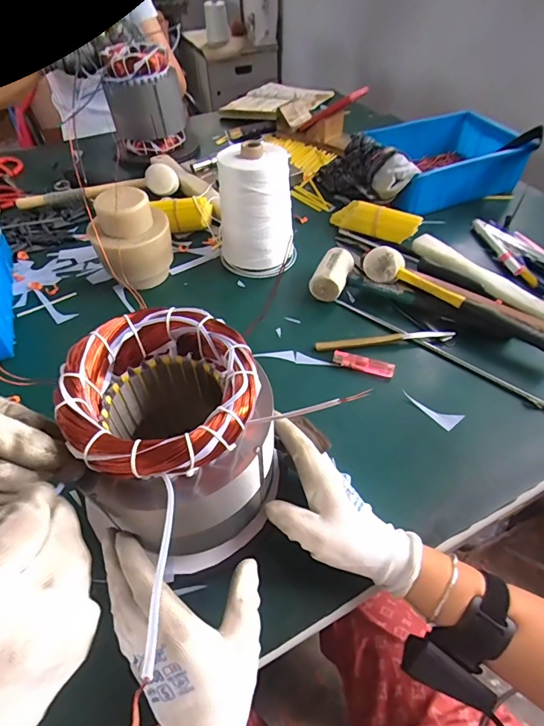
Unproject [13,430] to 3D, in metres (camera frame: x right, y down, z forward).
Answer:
(-0.155, 0.041, 0.252)

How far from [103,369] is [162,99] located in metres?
0.826

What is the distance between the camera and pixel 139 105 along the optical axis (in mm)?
900

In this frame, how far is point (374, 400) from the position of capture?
1.640 feet

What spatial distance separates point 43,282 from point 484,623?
0.722 m

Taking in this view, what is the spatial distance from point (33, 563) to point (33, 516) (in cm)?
2.2

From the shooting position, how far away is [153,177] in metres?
0.777

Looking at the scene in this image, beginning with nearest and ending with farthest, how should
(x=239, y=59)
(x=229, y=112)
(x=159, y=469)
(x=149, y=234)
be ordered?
(x=159, y=469), (x=149, y=234), (x=229, y=112), (x=239, y=59)

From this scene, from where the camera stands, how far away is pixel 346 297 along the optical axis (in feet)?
2.061

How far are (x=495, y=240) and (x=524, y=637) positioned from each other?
2.037ft

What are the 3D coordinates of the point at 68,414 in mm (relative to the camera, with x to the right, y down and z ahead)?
(-126, 32, 260)

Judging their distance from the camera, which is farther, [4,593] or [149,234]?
[149,234]

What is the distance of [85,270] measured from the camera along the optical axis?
0.689 m

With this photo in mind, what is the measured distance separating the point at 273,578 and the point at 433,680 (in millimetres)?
148

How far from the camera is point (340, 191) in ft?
2.766

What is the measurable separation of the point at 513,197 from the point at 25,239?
0.939 m

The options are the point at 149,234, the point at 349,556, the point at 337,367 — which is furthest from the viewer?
the point at 149,234

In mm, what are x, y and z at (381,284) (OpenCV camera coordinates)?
(161, -115, 606)

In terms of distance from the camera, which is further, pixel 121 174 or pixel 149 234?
pixel 121 174

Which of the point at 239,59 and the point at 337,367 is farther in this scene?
the point at 239,59

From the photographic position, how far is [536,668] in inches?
12.52

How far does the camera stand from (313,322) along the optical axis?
0.601 m

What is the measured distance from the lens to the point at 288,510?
1.132 ft
